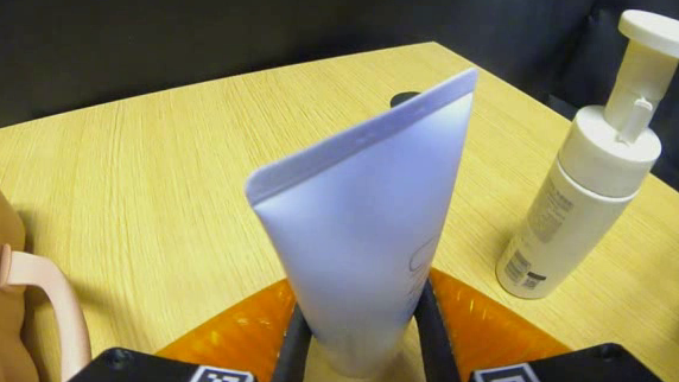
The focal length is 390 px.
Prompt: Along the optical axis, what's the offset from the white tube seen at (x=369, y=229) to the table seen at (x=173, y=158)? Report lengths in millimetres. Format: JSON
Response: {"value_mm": 204}

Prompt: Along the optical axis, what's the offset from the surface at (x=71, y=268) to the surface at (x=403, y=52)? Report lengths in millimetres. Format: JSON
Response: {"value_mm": 236}

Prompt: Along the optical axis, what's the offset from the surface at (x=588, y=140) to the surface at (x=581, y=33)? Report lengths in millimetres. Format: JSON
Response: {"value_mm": 398}

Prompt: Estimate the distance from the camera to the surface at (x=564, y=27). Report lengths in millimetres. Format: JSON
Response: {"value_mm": 510}

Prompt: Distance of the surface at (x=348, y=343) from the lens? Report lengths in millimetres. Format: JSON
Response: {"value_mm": 124}

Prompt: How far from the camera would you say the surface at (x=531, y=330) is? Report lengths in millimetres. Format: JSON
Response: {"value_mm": 96}

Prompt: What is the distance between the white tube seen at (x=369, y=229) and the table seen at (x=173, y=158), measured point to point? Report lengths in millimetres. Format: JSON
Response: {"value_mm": 249}

